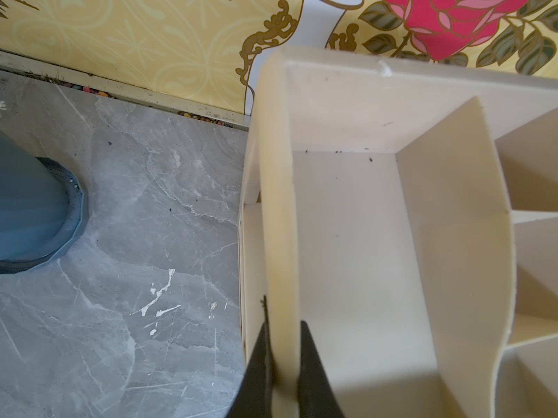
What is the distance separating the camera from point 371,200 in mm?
172

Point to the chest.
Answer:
(276, 217)

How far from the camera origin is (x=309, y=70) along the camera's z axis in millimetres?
92

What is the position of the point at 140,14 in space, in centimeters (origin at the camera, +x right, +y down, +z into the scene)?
(-15.6, -20.7, 25.9)

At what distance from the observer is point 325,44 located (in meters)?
0.263

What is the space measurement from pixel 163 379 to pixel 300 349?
11.69 inches

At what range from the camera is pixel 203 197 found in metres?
0.342

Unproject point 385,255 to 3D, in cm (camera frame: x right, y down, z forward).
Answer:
(7.6, 3.1, 16.7)

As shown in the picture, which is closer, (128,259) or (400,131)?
(400,131)

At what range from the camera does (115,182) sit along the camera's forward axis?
32.1 centimetres

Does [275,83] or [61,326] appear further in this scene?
[61,326]

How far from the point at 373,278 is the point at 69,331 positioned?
34.3cm

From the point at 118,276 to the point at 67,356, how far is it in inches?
3.58

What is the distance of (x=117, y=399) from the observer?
0.904 feet

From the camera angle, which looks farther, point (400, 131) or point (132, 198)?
point (132, 198)

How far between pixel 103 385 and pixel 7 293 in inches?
5.84

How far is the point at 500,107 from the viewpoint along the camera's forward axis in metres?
0.128

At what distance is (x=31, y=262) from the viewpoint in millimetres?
278
